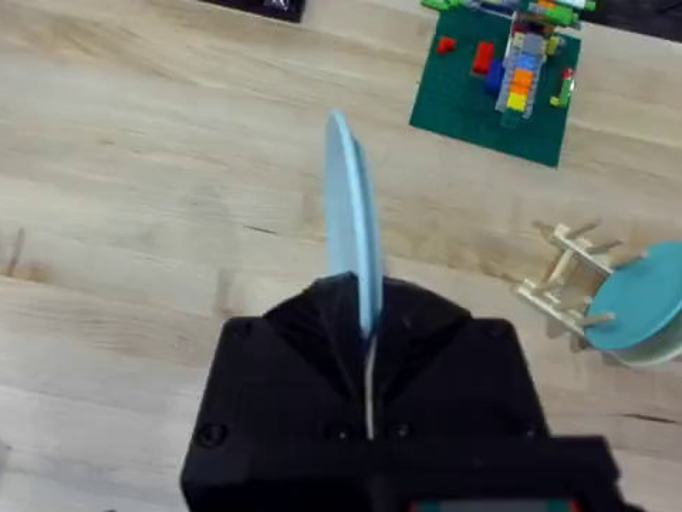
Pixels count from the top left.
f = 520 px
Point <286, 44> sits 549 mm from the camera.
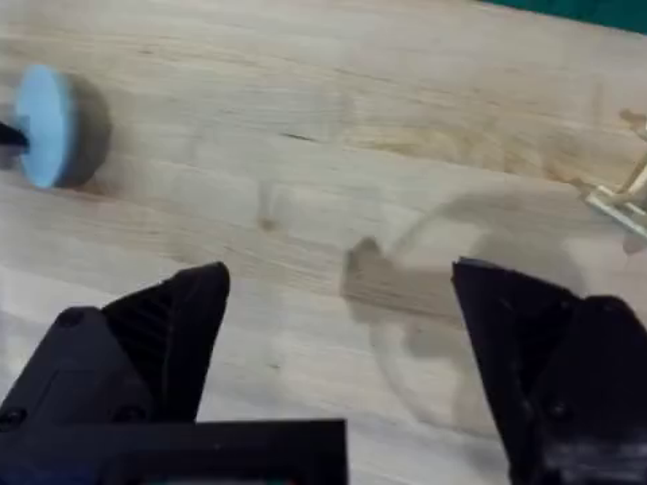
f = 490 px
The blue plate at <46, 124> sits 475 mm from the camera.
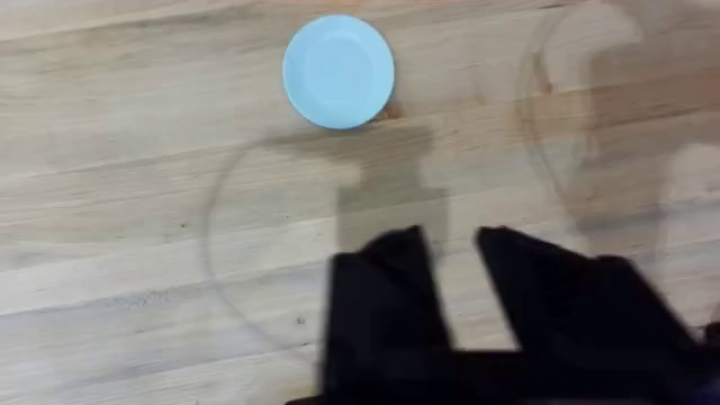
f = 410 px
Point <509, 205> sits 452 mm from the camera.
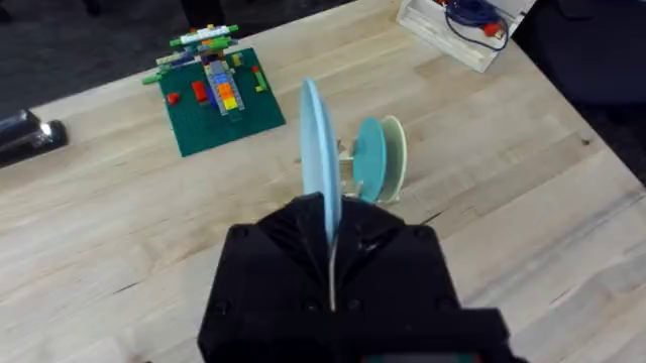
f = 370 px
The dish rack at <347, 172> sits 544 mm from the camera.
